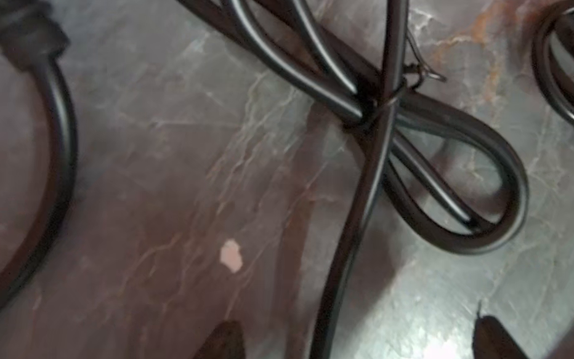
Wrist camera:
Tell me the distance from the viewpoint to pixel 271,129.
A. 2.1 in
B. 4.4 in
B
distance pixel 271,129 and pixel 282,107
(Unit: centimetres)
0.6 cm.
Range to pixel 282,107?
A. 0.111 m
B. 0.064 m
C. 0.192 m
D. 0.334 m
A
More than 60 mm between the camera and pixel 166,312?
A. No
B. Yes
B
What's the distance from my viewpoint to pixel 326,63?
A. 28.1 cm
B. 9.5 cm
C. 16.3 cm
B
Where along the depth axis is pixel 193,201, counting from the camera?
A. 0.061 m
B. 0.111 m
B
